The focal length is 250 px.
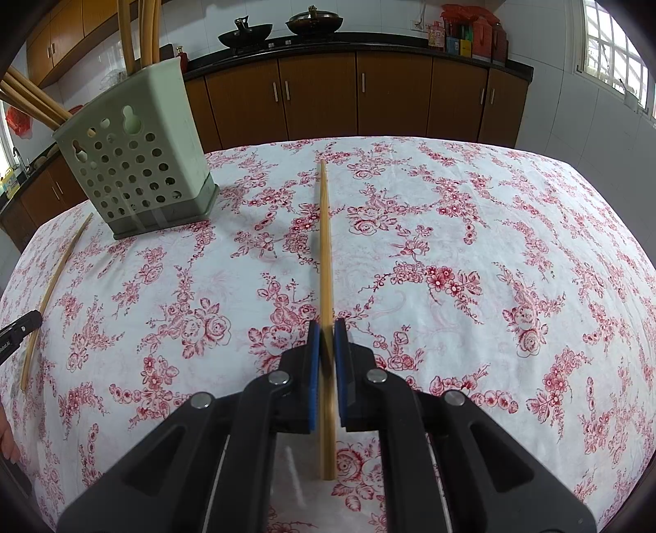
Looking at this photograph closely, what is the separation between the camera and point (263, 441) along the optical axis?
0.171ft

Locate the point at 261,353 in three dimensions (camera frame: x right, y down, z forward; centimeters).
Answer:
(-3.4, 4.4, 12.3)

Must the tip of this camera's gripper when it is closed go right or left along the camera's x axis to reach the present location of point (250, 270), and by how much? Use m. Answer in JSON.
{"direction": "left", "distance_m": 0.051}

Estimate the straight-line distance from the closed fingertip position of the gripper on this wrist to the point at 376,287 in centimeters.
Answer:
4.1

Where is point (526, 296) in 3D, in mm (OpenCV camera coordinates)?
(135, 20, 131)

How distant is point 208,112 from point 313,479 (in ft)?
4.67

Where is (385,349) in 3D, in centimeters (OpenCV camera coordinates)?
(2.9, 4.2, 12.1)

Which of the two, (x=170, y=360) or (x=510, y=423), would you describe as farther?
(x=170, y=360)

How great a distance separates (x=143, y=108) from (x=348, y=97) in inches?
48.30

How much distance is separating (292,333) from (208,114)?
4.444 ft

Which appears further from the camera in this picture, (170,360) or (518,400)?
(170,360)

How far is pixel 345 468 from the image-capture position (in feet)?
0.28

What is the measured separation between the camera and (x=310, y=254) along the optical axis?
16.6 centimetres

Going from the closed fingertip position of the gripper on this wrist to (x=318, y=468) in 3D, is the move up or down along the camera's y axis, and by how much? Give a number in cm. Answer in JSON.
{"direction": "down", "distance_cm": 5.2}

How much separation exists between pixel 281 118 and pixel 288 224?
1198mm

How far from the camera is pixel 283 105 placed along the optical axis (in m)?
1.06

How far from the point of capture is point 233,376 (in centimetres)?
11.5

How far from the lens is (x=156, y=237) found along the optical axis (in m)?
0.19

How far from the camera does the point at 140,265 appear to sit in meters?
0.17

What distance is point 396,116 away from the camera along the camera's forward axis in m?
1.15

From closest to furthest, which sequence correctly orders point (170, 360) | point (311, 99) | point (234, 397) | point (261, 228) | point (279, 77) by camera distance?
point (234, 397)
point (170, 360)
point (261, 228)
point (279, 77)
point (311, 99)

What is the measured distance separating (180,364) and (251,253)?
0.289 ft

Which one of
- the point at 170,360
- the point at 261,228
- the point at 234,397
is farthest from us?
the point at 261,228

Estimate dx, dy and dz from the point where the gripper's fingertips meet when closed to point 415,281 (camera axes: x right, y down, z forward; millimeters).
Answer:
(52, -28, 18)

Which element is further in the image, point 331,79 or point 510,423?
point 331,79

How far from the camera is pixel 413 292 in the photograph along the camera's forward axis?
14.2 cm

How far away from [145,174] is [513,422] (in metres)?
0.30
